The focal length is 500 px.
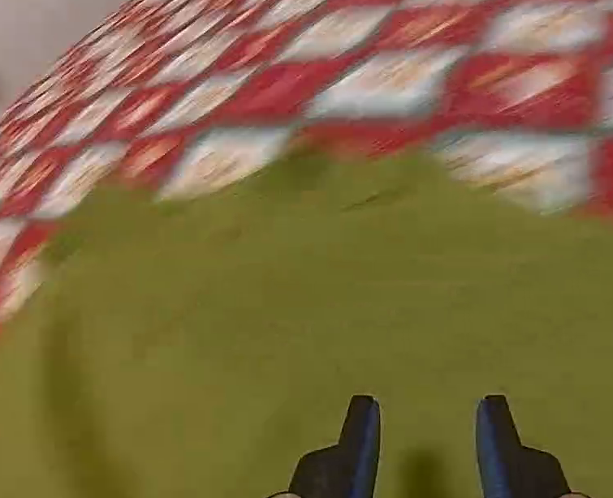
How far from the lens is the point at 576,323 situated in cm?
15.0

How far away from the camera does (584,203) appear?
186 mm

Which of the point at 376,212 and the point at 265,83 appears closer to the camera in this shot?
the point at 376,212

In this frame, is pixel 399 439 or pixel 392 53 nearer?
pixel 399 439

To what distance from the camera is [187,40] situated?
1.842ft

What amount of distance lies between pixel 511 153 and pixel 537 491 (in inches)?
7.22

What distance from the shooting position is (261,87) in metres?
0.37

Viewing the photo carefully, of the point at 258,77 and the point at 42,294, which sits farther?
the point at 258,77

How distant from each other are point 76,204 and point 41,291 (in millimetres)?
100

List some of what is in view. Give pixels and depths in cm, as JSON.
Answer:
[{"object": "sweater", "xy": [403, 292], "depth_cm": 18.8}]

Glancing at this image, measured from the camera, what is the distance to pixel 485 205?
8.08 inches

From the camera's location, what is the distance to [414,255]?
198 millimetres

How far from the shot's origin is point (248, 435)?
0.17 m

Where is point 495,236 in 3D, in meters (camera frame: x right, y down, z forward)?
(0.076, -0.006, 0.190)

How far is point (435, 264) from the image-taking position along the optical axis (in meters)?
0.19

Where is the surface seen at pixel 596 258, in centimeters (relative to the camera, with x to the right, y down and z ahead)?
(10.8, 0.3, 16.5)

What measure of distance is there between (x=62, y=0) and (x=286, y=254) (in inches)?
82.41

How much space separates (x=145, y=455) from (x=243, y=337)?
64 millimetres
